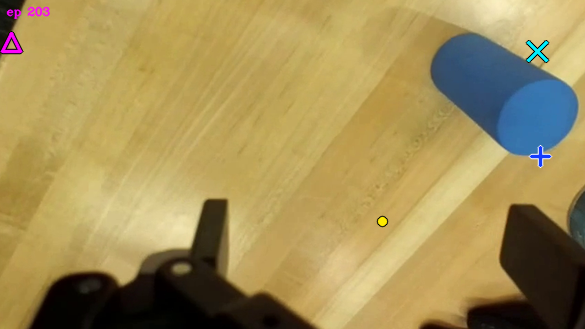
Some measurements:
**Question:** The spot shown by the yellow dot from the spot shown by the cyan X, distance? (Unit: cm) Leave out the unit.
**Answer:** 14.1

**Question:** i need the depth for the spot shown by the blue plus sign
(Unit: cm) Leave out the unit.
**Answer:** 33.3

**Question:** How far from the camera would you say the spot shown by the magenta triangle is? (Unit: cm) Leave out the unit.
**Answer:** 26.2

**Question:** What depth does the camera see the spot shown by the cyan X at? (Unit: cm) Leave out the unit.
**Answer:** 29.5

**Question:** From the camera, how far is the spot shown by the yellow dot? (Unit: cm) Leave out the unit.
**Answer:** 34.7

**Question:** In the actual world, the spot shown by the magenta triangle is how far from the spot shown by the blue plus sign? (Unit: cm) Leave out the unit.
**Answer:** 32.3

